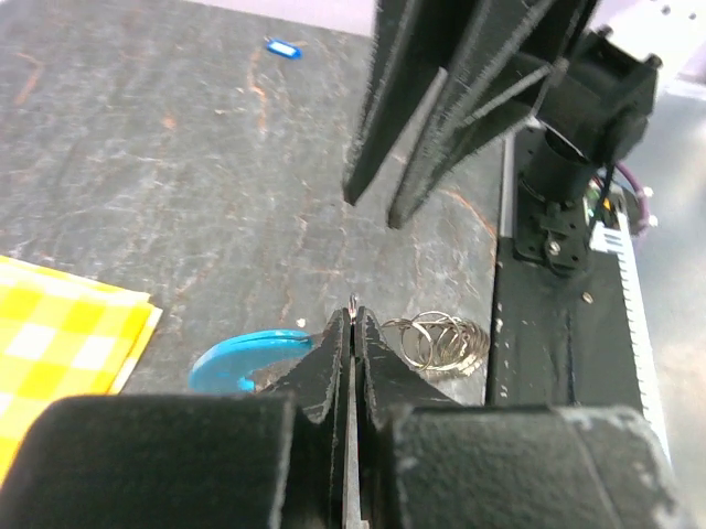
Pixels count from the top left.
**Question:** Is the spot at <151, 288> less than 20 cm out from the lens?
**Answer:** Nope

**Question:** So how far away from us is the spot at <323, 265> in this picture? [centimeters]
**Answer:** 37.9 cm

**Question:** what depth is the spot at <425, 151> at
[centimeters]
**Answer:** 14.0 cm

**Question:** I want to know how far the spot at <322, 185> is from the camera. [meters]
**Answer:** 0.435 m

